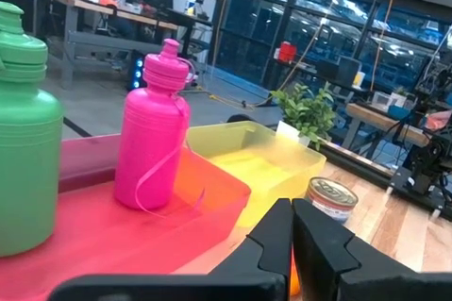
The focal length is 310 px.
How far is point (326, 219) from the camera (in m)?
0.085
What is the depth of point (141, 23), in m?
3.426
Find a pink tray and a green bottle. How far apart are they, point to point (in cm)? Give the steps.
Pink tray: pixel (109, 239), depth ≈ 32.2 cm
Green bottle: pixel (11, 112), depth ≈ 22.0 cm
Gap across the image ≈ 12.1 cm
Depth gap = 32.2 − 22.0 = 10.2 cm
Straight-line distance = √(gap across the image² + depth gap²) = √(12.1² + 10.2²) = 15.8 cm
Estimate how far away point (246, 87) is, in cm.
501.8
